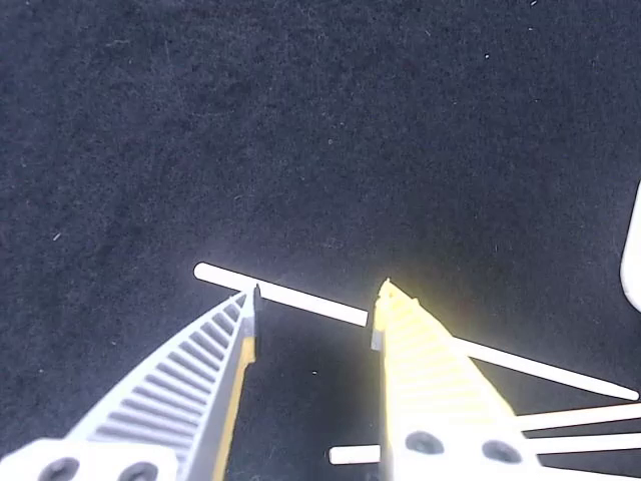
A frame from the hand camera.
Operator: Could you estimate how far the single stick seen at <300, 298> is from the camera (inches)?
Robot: 7 inches or so.
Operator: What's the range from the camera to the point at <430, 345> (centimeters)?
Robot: I'd say 11 centimeters.
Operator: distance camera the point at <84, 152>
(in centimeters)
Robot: That's 16 centimeters.
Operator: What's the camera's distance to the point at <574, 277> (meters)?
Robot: The camera is 0.20 meters from the point at <574, 277>.
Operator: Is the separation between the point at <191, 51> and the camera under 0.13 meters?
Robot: nope
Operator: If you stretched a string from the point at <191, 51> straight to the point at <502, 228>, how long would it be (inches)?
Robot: About 6 inches apart.
